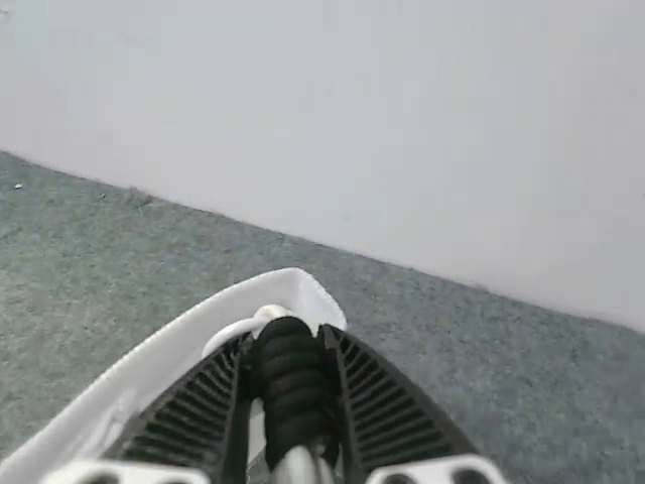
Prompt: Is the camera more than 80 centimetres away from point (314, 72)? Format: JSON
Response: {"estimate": false}

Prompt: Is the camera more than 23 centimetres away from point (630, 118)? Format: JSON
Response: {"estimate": true}

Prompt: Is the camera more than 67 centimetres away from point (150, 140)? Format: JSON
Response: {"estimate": false}

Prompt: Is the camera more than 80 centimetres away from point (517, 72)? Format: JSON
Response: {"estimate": false}

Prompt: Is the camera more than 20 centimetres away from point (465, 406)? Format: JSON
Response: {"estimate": true}

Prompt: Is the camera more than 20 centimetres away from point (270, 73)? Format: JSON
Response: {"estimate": true}

